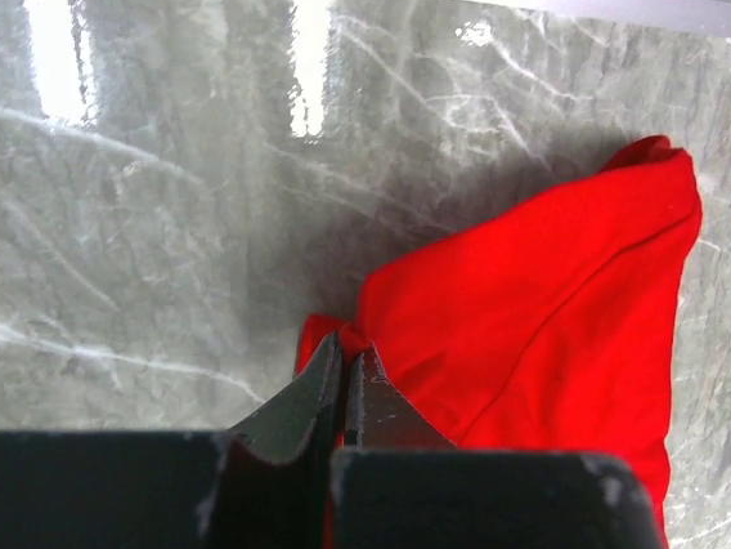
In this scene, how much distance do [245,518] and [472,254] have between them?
0.166 m

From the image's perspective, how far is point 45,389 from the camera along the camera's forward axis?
0.635 ft

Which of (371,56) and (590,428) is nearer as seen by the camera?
(371,56)

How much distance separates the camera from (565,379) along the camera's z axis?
250 mm

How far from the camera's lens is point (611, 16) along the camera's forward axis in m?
0.201

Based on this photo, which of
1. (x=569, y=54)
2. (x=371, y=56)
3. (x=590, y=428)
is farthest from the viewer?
(x=590, y=428)

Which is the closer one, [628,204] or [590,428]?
[628,204]

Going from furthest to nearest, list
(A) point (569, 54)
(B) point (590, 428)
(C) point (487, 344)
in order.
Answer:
(B) point (590, 428)
(C) point (487, 344)
(A) point (569, 54)

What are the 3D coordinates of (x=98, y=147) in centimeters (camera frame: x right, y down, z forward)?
(-8.8, -4.2, 16.7)

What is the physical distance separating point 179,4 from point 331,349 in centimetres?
11.9

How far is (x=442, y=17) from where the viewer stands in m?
0.182

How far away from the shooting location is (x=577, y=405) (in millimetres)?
259

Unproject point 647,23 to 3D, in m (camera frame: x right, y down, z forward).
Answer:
(0.116, -0.103, 0.206)

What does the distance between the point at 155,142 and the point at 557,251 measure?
0.163 m

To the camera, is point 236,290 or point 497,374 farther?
point 497,374

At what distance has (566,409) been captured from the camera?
0.847 ft

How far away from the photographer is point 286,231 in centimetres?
19.7

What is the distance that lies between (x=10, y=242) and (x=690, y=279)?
315 mm

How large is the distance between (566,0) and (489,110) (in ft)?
0.161

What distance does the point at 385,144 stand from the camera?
0.638 feet

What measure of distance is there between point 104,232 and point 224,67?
7.1 centimetres

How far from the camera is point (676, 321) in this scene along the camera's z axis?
0.924 feet

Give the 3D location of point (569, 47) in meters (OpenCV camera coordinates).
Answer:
(0.081, -0.091, 0.201)
